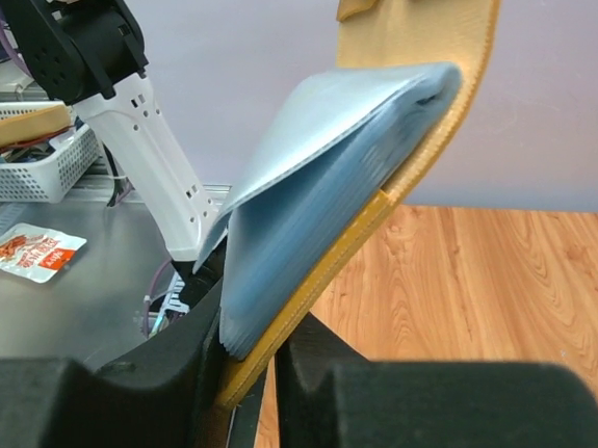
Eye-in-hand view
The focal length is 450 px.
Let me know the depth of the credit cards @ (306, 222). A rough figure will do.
Maybe 8 centimetres.
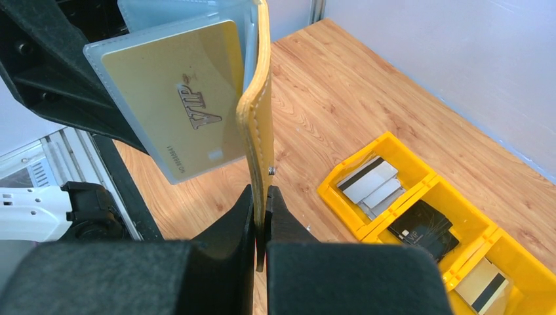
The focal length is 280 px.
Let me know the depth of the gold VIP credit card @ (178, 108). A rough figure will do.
Maybe 14 centimetres.
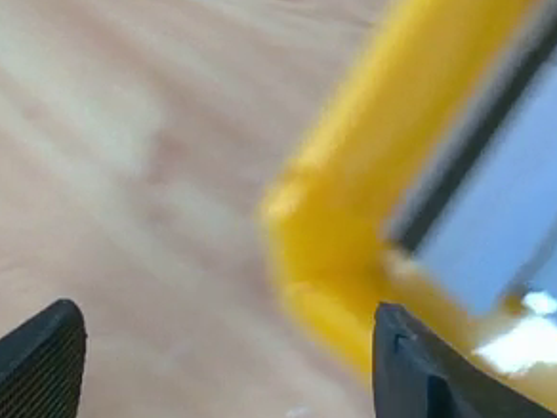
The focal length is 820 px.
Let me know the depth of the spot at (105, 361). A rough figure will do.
Maybe 40 centimetres.
